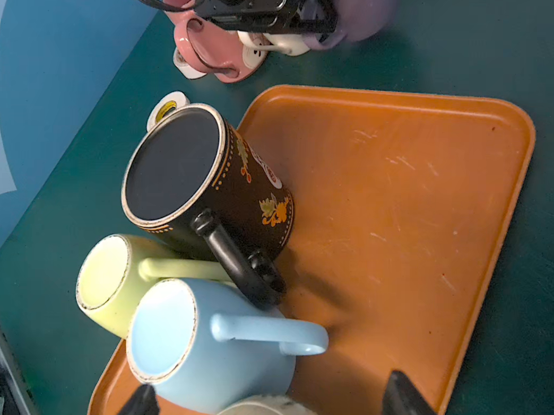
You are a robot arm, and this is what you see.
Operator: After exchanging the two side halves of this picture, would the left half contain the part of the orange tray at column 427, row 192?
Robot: Yes
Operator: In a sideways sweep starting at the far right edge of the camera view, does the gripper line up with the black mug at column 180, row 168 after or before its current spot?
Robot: After
